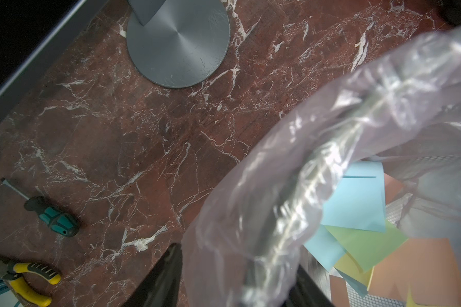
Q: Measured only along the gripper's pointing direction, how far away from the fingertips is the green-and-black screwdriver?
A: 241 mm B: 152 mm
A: B
